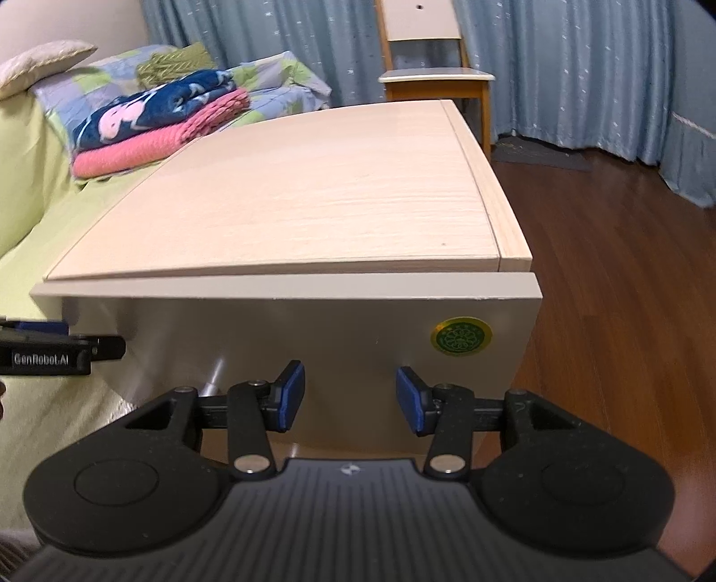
**Question:** Any idea how far the spot at pixel <622, 391> is from the wooden chair at <429, 72>? In centimeters, please. Round it.
**Answer:** Roughly 116 centimeters

**Question:** Tell me how far into the scene the wooden chair at <429, 72> sits, measured from the camera. In centimeters, please. Round it.
**Answer:** Roughly 103 centimeters

**Question:** How far is the spot at pixel <80, 271> from me, looking through this camera? In centimeters, please. Round it.
**Answer:** Roughly 20 centimeters

**Question:** Depth-wise, which is further back, the spot at pixel <389, 344> or the spot at pixel <289, 82>?
**Answer:** The spot at pixel <289, 82>

